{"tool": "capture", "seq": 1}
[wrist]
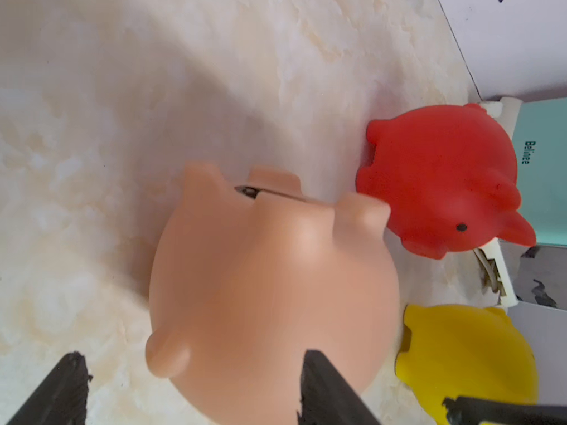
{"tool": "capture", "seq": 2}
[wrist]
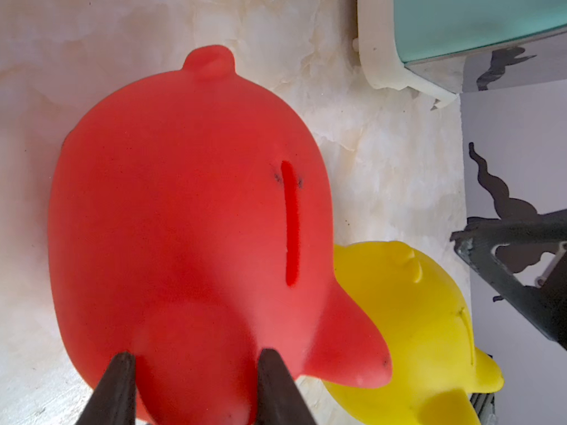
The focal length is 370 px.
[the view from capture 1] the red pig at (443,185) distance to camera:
31.2cm
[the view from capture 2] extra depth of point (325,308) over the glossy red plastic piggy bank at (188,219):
3.1cm
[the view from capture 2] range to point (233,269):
9.4cm
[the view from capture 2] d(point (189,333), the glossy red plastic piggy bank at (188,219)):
2.5cm
